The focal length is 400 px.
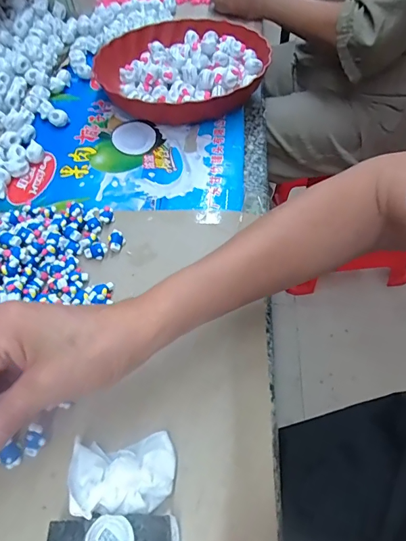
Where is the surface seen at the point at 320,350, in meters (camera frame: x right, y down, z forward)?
(0.325, 0.222, 1.093)

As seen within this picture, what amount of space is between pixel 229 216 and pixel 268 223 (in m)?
0.132

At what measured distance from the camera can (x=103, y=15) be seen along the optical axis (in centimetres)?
69.9

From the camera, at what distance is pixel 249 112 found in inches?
21.95

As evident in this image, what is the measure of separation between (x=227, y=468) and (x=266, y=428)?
0.140ft

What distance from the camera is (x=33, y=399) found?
0.723ft

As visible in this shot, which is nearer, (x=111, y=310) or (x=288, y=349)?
(x=111, y=310)

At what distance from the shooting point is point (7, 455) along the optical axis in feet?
0.908

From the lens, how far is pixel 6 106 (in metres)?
0.524

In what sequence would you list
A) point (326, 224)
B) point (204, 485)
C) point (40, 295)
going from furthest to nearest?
point (40, 295) > point (326, 224) > point (204, 485)

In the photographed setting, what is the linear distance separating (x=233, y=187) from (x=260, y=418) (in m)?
0.257

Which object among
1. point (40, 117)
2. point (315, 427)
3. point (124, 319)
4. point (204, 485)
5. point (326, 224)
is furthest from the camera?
point (40, 117)

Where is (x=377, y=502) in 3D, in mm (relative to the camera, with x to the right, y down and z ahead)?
(149, 199, 338)

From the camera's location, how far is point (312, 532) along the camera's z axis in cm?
34.1

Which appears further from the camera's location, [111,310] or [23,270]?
[23,270]

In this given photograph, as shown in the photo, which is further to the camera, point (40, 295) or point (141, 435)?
point (40, 295)

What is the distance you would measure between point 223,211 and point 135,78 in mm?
274

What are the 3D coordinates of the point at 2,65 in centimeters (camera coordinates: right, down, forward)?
(-28.1, -28.7, 55.4)

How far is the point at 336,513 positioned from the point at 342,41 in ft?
2.198

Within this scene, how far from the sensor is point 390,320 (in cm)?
101.7

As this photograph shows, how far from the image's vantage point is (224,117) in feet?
1.737

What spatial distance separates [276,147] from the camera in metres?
0.830

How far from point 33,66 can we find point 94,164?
0.226m
